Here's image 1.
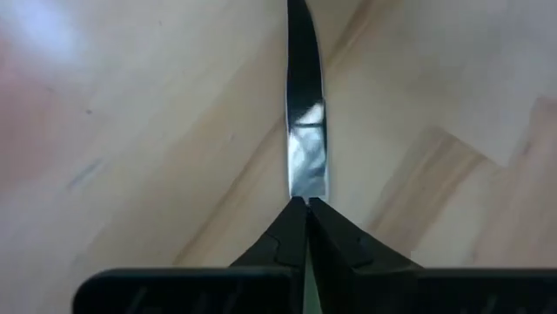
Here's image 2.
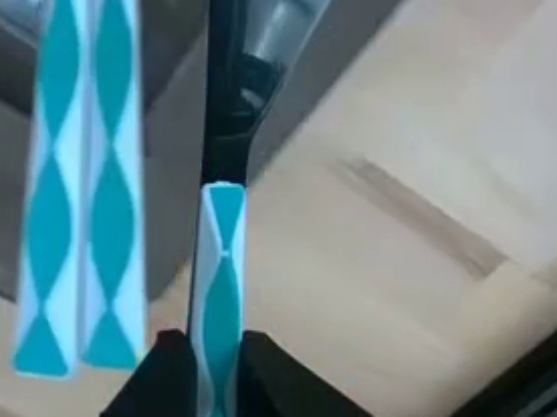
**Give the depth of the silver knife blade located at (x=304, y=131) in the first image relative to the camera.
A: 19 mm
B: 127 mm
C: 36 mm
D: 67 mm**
B: 127 mm

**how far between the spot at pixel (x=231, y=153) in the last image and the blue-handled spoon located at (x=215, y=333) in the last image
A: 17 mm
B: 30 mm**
B: 30 mm

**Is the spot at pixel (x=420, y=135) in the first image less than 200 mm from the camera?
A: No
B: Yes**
B: Yes

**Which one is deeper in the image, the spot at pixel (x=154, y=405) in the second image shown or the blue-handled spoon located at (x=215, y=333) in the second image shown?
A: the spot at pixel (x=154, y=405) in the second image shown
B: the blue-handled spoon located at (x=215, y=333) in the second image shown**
B: the blue-handled spoon located at (x=215, y=333) in the second image shown

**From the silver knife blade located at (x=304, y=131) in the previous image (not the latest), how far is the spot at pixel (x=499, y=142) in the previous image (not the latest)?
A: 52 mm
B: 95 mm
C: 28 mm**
B: 95 mm

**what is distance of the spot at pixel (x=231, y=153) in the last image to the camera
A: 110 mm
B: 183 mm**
A: 110 mm

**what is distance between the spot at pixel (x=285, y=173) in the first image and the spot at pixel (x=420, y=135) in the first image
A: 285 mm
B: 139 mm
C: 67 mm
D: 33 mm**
C: 67 mm

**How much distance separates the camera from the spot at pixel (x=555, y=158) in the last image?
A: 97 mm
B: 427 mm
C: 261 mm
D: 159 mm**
C: 261 mm

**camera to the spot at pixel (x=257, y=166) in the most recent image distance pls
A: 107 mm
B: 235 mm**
B: 235 mm

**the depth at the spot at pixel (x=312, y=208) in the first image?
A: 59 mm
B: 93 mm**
B: 93 mm

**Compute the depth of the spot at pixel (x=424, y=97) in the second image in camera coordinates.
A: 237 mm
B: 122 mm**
A: 237 mm

